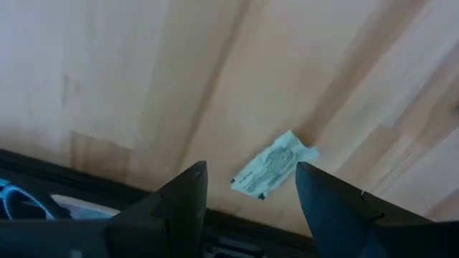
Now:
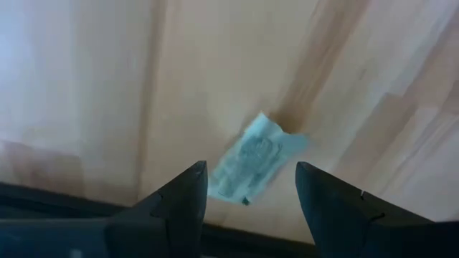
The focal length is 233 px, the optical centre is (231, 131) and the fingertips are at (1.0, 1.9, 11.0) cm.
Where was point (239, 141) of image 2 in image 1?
[268, 149]
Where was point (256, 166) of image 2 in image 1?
[277, 169]
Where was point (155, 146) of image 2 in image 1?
[196, 149]
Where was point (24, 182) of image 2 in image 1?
[76, 166]
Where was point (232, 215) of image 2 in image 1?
[247, 207]
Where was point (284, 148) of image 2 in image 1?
[300, 157]
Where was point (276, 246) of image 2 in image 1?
[280, 235]
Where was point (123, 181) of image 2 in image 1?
[161, 173]
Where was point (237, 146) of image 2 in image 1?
[266, 153]
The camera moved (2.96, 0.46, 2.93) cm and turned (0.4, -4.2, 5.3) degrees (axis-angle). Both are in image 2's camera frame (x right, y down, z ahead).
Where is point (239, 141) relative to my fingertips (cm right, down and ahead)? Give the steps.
Same point in image 1: (268, 149)
Lens distortion: small
Without the rotation = (268, 149) rotated by (-0.4, 4.2, -5.3) degrees = (287, 147)
Shift in x = 287 - 239 = 48 px
Pixels from centre = 287 - 231 = 56 px
Depth = (focal length · move right - pixels from centre · move ahead) / shift = (233 · 2.96 - 56 · 2.93) / 48 = (689.68 - 164.08) / 48 = 525.6 / 48 = 11.0 cm
Right of the camera = (x - centre x) · depth / focal length = (239 - 231) · 11.0 / 233 = 0.4 cm
Down from the camera = (y - centre y) · depth / focal length = (141 - 131) · 11.0 / 233 = 0.5 cm
Offset = (right, down, depth) - fingertips = (0.4, 0.5, 11.0) - (1.0, 1.9, 11.0) = (-0.6, -1.4, 0.0) cm
Between the fingers? maybe
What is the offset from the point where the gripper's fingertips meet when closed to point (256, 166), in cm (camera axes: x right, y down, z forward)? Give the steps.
Same point in image 1: (277, 169)
Lens distortion: small
Without the rotation = (277, 169) rotated by (-0.4, 4.2, -5.3) degrees = (299, 166)
Shift in x = 299 - 256 = 43 px
Pixels from centre = 299 - 231 = 68 px
Depth = (focal length · move right - pixels from centre · move ahead) / shift = (233 · 2.96 - 68 · 2.93) / 43 = (689.68 - 199.24) / 43 = 490.44 / 43 = 11.4 cm
Right of the camera = (x - centre x) · depth / focal length = (256 - 231) · 11.4 / 233 = 1.2 cm
Down from the camera = (y - centre y) · depth / focal length = (166 - 131) · 11.4 / 233 = 1.7 cm
Offset = (right, down, depth) - fingertips = (1.2, 1.7, 11.4) - (1.0, 1.9, 11.0) = (0.2, -0.2, 0.4) cm
Between the fingers? yes
